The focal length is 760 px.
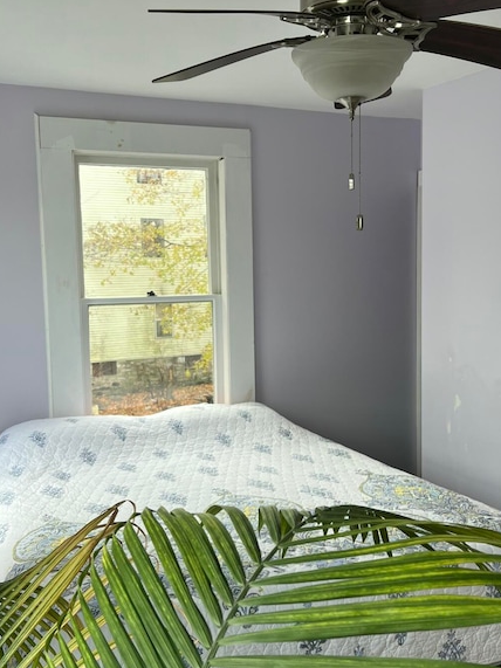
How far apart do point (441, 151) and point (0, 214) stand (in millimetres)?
1974

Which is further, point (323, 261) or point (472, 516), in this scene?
point (323, 261)

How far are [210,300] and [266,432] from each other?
76 centimetres

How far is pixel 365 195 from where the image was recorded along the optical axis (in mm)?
4036

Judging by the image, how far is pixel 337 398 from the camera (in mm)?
4057

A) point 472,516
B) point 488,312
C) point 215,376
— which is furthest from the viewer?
point 215,376

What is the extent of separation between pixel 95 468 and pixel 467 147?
2059 mm

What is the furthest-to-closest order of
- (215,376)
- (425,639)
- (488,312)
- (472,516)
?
(215,376) → (488,312) → (472,516) → (425,639)

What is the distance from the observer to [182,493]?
2.74 m

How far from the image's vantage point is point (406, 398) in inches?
166

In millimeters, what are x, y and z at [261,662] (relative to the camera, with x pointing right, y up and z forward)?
(9, -253, 582)

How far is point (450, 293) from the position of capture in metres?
3.42

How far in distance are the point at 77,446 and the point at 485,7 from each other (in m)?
2.33

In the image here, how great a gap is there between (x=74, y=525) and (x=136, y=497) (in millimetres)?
303

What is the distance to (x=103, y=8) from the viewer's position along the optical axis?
232 cm

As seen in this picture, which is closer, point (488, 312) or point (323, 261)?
point (488, 312)

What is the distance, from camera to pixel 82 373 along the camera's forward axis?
11.4ft

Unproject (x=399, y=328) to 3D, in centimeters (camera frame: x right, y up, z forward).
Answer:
(83, 3, 418)

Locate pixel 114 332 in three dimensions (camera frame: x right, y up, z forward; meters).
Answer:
(-0.64, 0.01, 3.60)

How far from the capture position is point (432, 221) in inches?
138

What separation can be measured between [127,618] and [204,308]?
311 centimetres

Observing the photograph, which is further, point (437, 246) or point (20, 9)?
point (437, 246)

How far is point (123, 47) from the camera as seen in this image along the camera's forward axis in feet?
8.90
